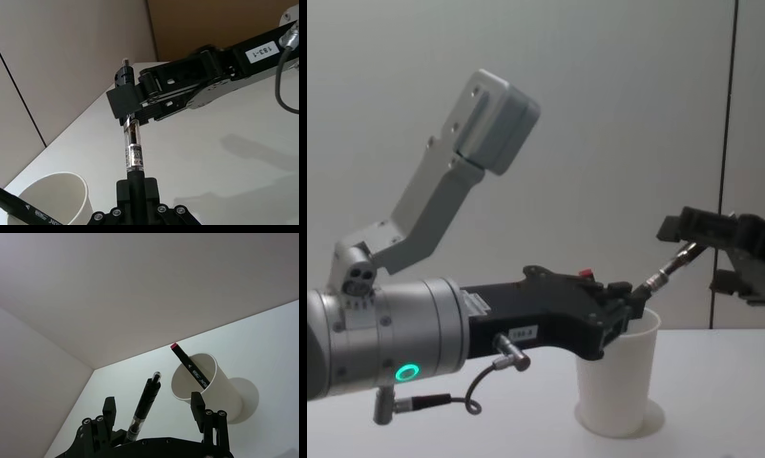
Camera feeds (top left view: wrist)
the spot at pixel (x=4, y=112) depth from viewpoint ... 0.48 meters.
lens-to-pen seen at (x=132, y=154) distance ... 0.18 meters.
the spot at pixel (x=84, y=185) camera depth ... 0.28 meters.
the spot at pixel (x=170, y=194) depth ... 0.41 meters.
